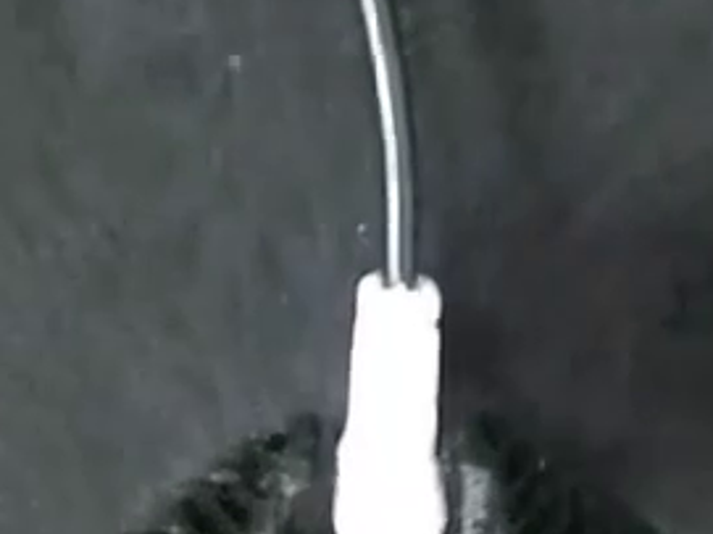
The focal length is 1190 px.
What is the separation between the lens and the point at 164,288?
13.2cm

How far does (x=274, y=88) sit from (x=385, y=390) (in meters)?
0.03

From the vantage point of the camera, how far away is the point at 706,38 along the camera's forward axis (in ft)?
0.37

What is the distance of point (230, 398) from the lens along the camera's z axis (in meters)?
0.14

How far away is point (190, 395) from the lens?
13.8 centimetres

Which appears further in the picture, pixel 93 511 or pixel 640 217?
pixel 93 511

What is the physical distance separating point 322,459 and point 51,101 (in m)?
0.04

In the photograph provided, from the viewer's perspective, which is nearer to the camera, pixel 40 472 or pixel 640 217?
pixel 640 217

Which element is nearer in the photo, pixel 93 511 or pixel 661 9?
pixel 661 9

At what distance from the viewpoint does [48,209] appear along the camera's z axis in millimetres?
129

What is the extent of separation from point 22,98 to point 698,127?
0.221 feet

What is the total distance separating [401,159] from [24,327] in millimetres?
50

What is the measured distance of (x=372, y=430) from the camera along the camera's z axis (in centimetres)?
11.8

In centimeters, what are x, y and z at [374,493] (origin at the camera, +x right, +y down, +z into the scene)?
(0.2, 2.3, 11.9)

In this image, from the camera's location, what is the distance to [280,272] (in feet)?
0.42

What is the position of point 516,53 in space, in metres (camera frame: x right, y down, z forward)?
(0.015, -0.021, 0.115)

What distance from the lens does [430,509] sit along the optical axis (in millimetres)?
119

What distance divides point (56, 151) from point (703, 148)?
66mm

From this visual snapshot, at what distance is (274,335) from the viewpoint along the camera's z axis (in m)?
0.13

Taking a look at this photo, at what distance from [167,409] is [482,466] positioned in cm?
3.9

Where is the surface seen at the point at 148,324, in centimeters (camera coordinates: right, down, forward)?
(-2.3, 0.6, 13.4)
